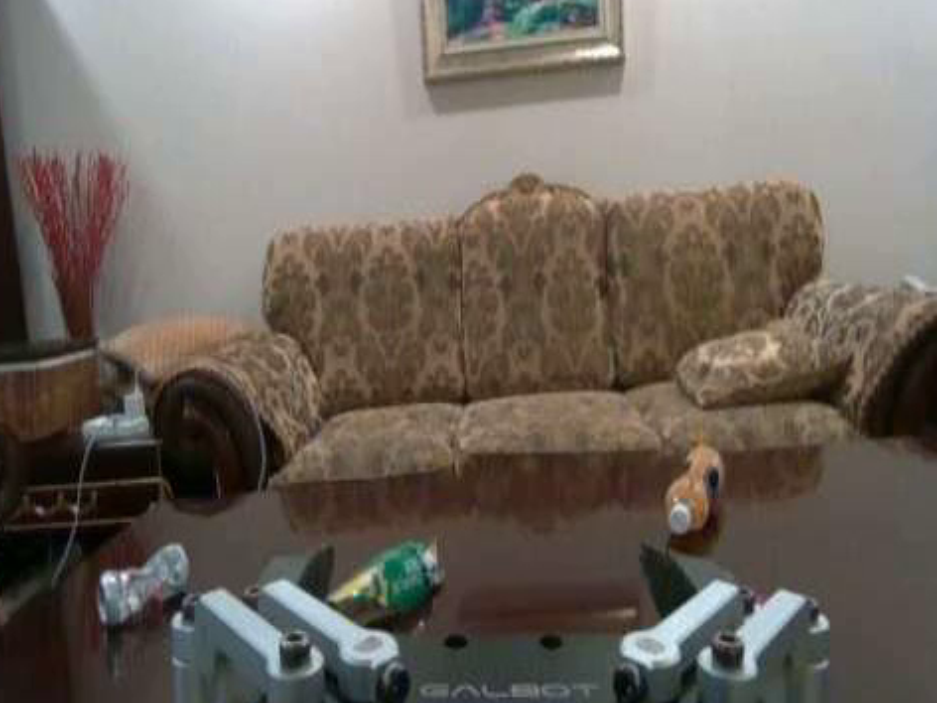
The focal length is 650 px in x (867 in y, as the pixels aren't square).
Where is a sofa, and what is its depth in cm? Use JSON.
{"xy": [538, 342], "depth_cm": 230.9}
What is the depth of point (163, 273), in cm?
272.4
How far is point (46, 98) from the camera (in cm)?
269.1
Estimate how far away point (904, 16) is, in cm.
247.5
